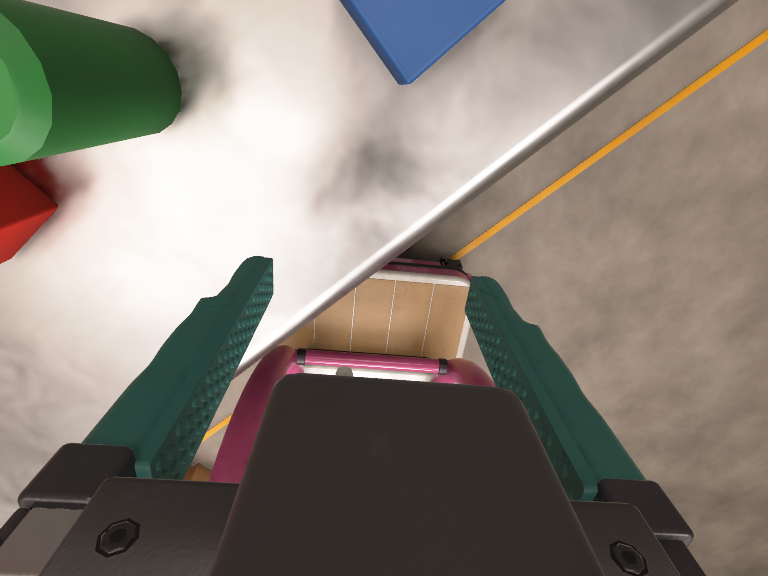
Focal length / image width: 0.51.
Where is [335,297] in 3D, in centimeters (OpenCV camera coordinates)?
(-3.1, 0.6, 25.4)

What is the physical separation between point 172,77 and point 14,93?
0.088 metres

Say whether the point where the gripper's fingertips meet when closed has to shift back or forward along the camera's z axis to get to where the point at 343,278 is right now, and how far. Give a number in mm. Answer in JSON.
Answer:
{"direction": "forward", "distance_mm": 77}

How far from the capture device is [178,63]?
0.631 ft

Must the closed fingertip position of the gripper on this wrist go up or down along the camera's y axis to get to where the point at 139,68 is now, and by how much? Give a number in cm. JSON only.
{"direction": "up", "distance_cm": 8.7}

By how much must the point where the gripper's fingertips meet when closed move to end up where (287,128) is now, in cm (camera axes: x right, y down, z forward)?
(-4.5, -8.0, 3.8)

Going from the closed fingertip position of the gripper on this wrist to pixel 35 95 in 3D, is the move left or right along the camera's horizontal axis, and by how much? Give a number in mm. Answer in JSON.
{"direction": "left", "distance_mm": 95}

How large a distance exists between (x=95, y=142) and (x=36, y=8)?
0.042m

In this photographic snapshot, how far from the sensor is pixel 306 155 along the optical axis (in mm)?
213

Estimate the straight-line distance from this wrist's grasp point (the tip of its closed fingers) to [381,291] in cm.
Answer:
78.7

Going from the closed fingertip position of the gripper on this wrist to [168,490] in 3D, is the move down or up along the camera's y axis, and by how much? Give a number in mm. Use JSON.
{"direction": "down", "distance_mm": 30}

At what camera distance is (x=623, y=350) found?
1.288 meters

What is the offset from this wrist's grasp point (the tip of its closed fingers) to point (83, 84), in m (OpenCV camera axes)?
(-0.092, -0.064, -0.038)

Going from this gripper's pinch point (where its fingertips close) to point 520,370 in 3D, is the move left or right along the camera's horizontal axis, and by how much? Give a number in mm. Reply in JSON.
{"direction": "right", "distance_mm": 43}

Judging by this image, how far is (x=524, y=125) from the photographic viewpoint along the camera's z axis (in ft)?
0.686

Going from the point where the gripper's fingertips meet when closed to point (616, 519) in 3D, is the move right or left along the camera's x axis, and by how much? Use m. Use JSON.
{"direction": "right", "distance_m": 0.040}

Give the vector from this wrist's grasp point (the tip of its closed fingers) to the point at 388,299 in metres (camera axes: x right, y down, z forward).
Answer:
(0.016, 0.029, 0.797)

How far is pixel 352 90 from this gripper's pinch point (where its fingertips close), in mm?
102

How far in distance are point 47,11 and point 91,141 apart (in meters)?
0.040

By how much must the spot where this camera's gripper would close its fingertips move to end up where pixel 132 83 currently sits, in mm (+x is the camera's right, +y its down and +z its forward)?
(-93, -78, -11)
